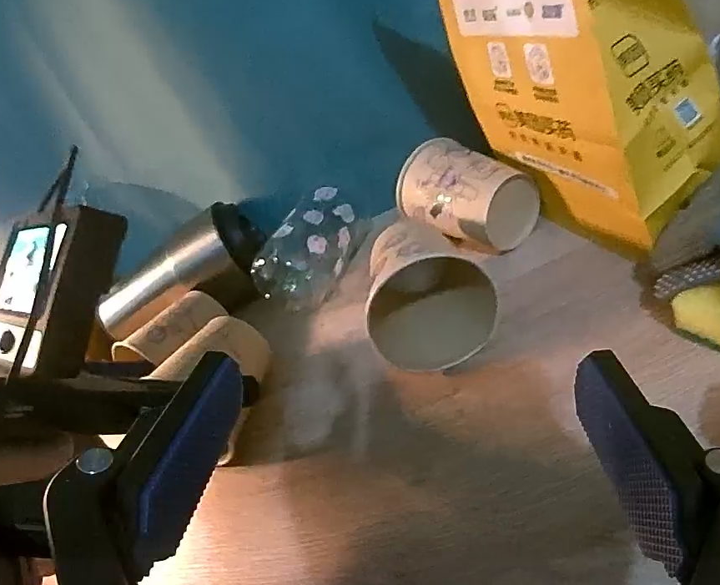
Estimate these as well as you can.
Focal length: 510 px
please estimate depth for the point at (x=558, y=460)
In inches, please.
8.2

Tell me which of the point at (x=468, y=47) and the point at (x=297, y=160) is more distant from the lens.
point at (x=297, y=160)

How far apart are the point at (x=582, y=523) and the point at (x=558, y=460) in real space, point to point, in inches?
1.4

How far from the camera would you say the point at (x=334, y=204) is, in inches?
16.3

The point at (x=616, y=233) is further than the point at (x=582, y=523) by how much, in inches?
3.5

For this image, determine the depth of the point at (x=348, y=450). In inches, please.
10.9

